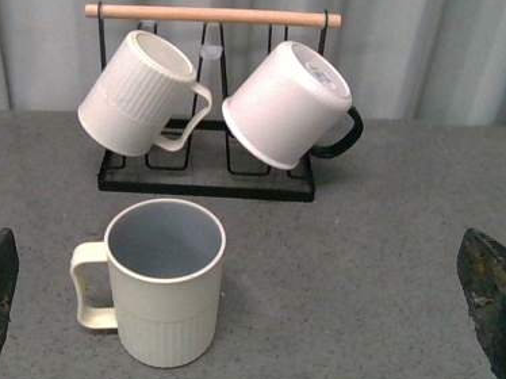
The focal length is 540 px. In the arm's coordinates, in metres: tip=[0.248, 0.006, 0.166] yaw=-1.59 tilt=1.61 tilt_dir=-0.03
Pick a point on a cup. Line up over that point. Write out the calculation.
Cup: pixel (163, 245)
Spot straight below the gripper: below the picture
Offset right in the picture ≈ -0.028 m
Offset up in the picture ≈ 0.255 m
Picture right, in the arm's axes = (cos(yaw), sin(yaw)) = (cos(-1.59), sin(-1.59)) = (-0.019, -1.000)
Picture up, in the arm's axes = (-sin(yaw), cos(yaw)) = (1.000, -0.019)
Move = offset right × picture right + offset up × picture up = -0.028 × (-0.019, -1.000) + 0.255 × (1.000, -0.019) = (0.256, 0.023) m
New position = tip + move = (0.248, 0.006) + (0.256, 0.023) = (0.504, 0.029) m
Length of the move = √(0.256² + 0.023²) = 0.257 m
Lined up to begin with (within 0.02 m)? 0.257 ≥ 0.02, so no
